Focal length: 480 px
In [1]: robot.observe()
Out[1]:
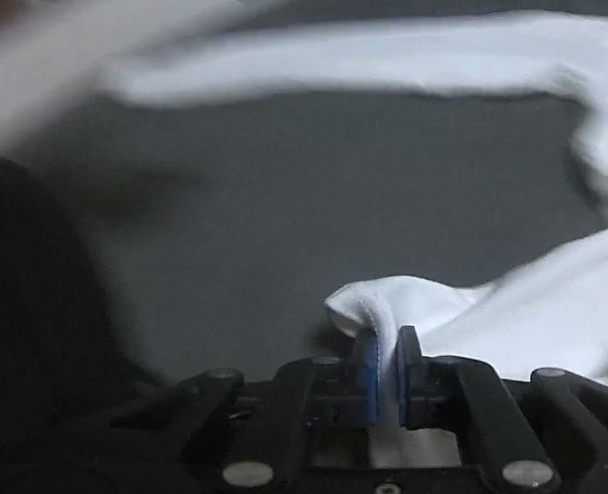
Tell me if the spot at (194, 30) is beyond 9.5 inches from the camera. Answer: yes
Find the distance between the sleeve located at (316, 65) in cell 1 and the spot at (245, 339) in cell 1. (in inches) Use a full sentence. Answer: The actual distance between the sleeve located at (316, 65) in cell 1 and the spot at (245, 339) in cell 1 is close to 10.6 inches.
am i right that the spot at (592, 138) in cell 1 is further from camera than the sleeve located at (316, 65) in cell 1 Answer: no
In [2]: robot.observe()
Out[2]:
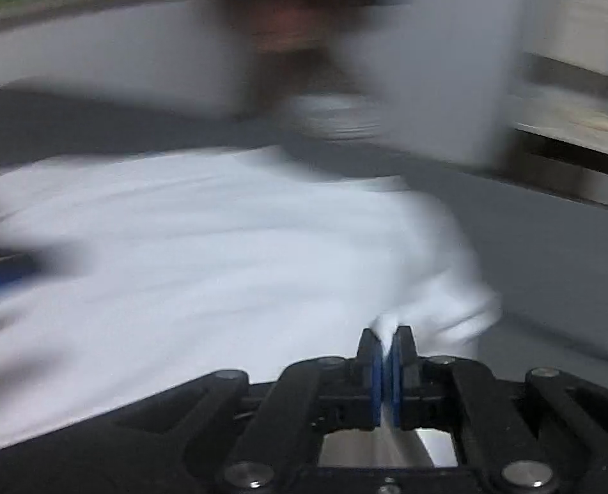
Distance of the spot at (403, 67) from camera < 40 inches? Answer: no
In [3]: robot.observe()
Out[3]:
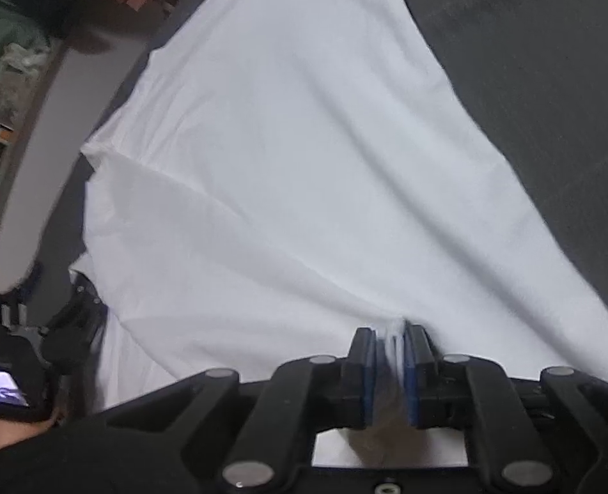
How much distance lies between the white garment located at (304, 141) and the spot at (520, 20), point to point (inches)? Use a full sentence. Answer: From the white garment located at (304, 141) to the spot at (520, 20) it is 4.5 inches.
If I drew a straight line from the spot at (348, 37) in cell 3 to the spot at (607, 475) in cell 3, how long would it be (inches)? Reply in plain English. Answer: Straight-line distance, the spot at (348, 37) in cell 3 to the spot at (607, 475) in cell 3: 8.6 inches.
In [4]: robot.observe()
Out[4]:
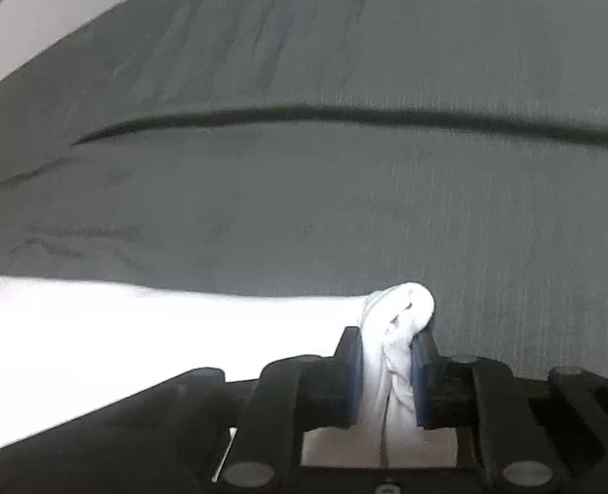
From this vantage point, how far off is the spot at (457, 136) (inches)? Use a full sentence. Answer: The distance between the lens and the spot at (457, 136) is 7.8 inches.
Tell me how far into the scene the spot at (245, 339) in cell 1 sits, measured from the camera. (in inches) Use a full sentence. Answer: The spot at (245, 339) in cell 1 is at a depth of 8.3 inches.
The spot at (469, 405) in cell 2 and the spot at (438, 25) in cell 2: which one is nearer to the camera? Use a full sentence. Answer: In the depth comparison of the spot at (469, 405) in cell 2 and the spot at (438, 25) in cell 2, the closer one is the spot at (469, 405) in cell 2.
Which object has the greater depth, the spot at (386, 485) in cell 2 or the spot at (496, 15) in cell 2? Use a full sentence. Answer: Of the two, the spot at (386, 485) in cell 2 and the spot at (496, 15) in cell 2, the farther is the spot at (496, 15) in cell 2.
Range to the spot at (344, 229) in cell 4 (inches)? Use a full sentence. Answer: The z-distance from the camera to the spot at (344, 229) in cell 4 is 8.1 inches.
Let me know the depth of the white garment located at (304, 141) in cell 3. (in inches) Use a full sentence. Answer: The range from the camera to the white garment located at (304, 141) in cell 3 is 8.9 inches.
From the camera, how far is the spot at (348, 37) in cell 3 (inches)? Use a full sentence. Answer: In camera coordinates, the spot at (348, 37) in cell 3 has a depth of 8.6 inches.
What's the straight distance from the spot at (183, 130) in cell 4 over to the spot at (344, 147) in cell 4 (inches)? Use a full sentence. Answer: The Euclidean distance from the spot at (183, 130) in cell 4 to the spot at (344, 147) in cell 4 measures 5.0 inches.
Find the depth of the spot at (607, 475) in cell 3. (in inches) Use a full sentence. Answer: The z-distance from the camera to the spot at (607, 475) in cell 3 is 1.9 inches.
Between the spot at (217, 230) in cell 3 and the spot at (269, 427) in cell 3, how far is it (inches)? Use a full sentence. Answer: The actual distance between the spot at (269, 427) in cell 3 and the spot at (217, 230) in cell 3 is close to 7.9 inches.
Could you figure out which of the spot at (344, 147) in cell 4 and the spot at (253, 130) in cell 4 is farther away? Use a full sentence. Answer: Out of the spot at (344, 147) in cell 4 and the spot at (253, 130) in cell 4, the one further from the camera is the spot at (253, 130) in cell 4.
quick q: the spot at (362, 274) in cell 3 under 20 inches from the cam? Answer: yes
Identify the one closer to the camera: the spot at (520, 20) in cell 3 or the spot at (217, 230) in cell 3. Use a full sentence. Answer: Looking at the spot at (520, 20) in cell 3 and the spot at (217, 230) in cell 3, the camera sits closer to the spot at (520, 20) in cell 3.
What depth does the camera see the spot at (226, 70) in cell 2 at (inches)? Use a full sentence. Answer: The estimated depth of the spot at (226, 70) in cell 2 from the camera is 61.4 inches.
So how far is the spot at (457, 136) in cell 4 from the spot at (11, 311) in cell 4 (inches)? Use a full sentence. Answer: The distance of the spot at (457, 136) in cell 4 from the spot at (11, 311) in cell 4 is about 10.5 inches.
